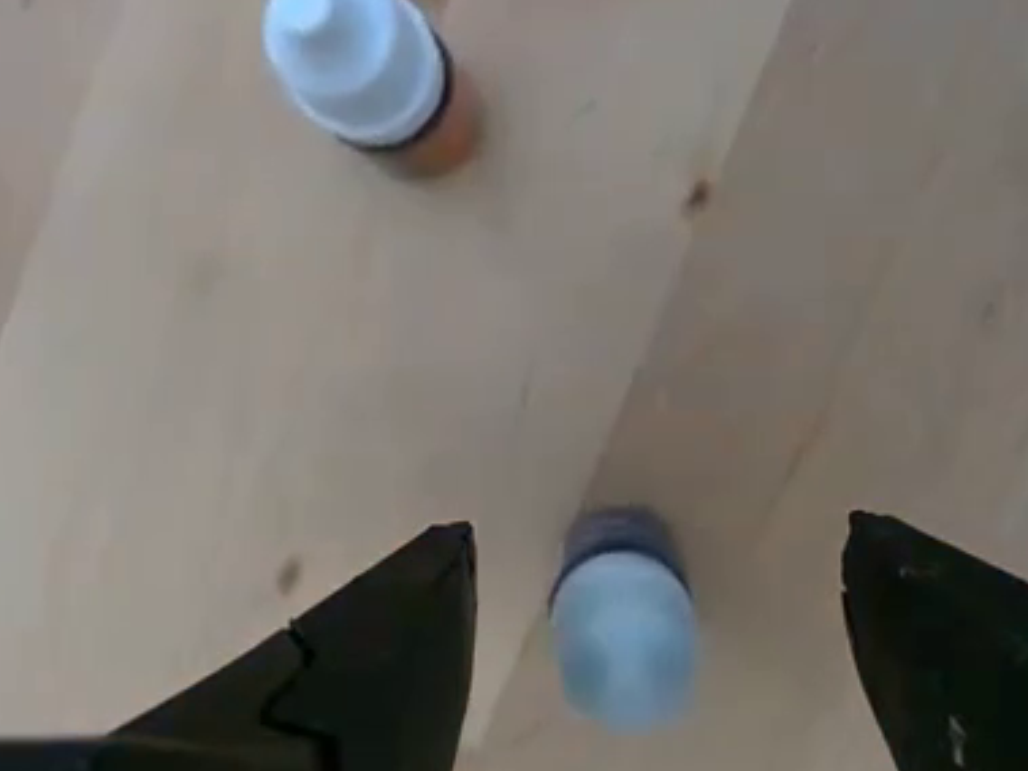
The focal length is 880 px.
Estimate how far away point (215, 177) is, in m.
0.133
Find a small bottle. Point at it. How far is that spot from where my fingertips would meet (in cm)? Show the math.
Where the fingertips would meet: pixel (653, 539), depth ≈ 11.0 cm
Small bottle: pixel (367, 74), depth ≈ 9.0 cm
Ahead = object depth - fingertip depth = 9.0 - 11.0 = -2.0 cm
Right of the fingertips ≈ -3.1 cm
Down from the fingertips ≈ -5.1 cm
Distance = sqrt(ahead^2 + right^2 + down^2) = sqrt((-2.0)^2 + (-3.1)^2 + (-5.1)^2) = 6.3 cm
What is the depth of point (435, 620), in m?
0.083
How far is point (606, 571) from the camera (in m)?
0.103
